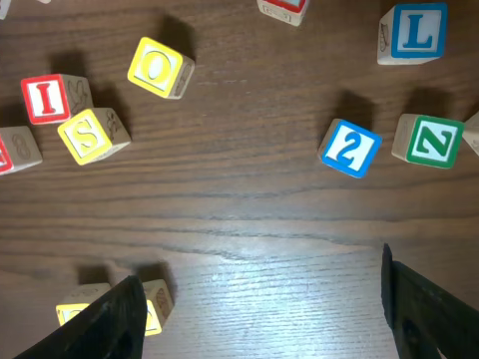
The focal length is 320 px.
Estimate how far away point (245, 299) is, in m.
0.268
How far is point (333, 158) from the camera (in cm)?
20.8
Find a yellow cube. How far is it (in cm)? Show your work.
Pixel: (162, 69)
Edges: (150, 91), (170, 49)
Span in pixels = √((170 - 150)² + (91 - 49)²) = 47 px
True span ≈ 2.9 cm
Distance from the camera = focal length · true span / span in pixels = 320 · 2.9 / 47 = 19.7 cm
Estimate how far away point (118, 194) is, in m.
0.258
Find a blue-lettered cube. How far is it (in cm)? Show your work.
Pixel: (350, 145)
Edges: (338, 169), (360, 127)
Span in pixels = √((360 - 338)² + (169 - 127)²) = 47 px
True span ≈ 3.0 cm
Distance from the camera = focal length · true span / span in pixels = 320 · 3.0 / 47 = 20.4 cm
